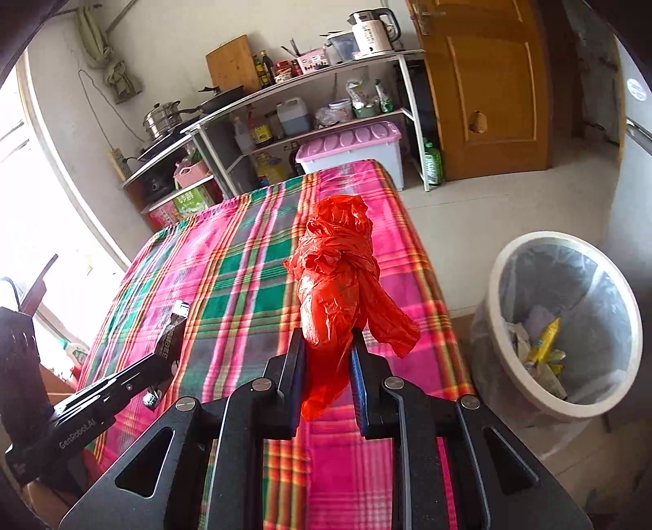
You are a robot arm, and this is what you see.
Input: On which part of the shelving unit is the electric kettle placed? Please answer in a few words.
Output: On the top shelf
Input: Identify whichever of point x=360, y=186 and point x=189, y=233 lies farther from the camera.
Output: point x=189, y=233
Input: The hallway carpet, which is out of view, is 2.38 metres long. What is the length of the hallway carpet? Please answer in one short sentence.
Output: The hallway carpet is 2.38 metres long.
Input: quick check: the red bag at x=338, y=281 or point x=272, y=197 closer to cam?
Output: red bag at x=338, y=281
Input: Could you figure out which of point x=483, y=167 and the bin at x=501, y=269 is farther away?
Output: point x=483, y=167
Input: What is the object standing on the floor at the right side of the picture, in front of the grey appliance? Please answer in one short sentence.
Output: It is a round waste bin with a plastic liner.
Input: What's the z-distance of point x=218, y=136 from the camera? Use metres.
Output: 1.153
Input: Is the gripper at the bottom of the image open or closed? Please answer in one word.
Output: Open
